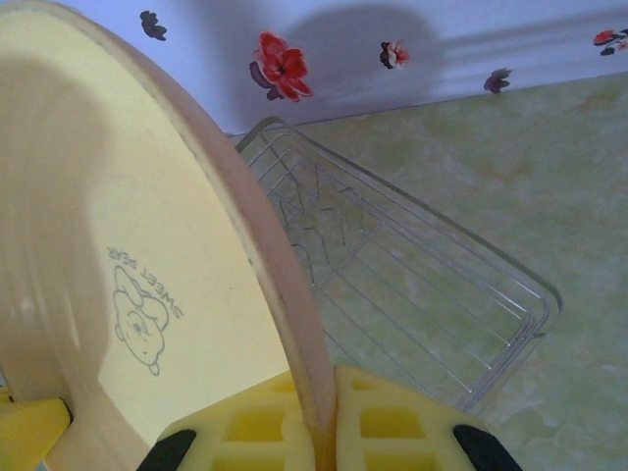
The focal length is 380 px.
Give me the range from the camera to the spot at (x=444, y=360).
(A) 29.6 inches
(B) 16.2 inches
B

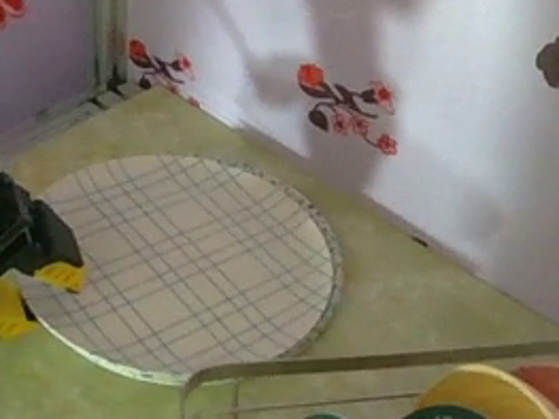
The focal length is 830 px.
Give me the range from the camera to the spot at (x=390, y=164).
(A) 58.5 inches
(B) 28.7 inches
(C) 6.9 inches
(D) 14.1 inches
B

